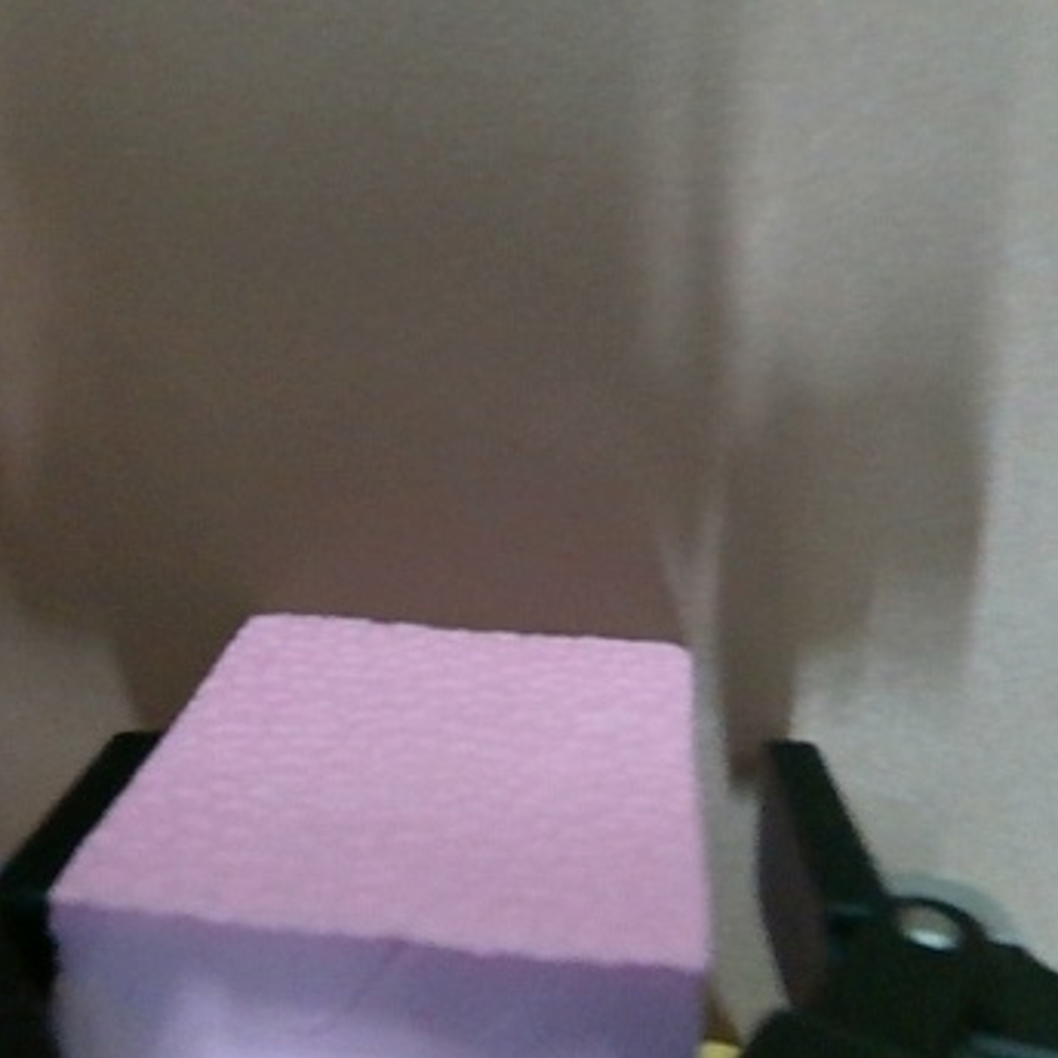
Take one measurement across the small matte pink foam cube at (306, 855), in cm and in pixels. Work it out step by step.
Actual span ≈ 5.9 cm
Edges: (78, 855), (699, 855)
Apparent span = 699 - 78 = 621 px
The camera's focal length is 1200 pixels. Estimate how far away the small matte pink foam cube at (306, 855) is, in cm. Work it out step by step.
Distance from the camera = focal length * actual span / apparent span = 1200 * 5.9 / 621 = 11.4 cm
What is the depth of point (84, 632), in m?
0.161
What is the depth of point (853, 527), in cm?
14.9
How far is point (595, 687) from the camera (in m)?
0.143
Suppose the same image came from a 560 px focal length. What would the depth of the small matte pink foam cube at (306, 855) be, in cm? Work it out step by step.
Distance from the camera = focal length * actual span / apparent span = 560 * 5.9 / 621 = 5.3 cm
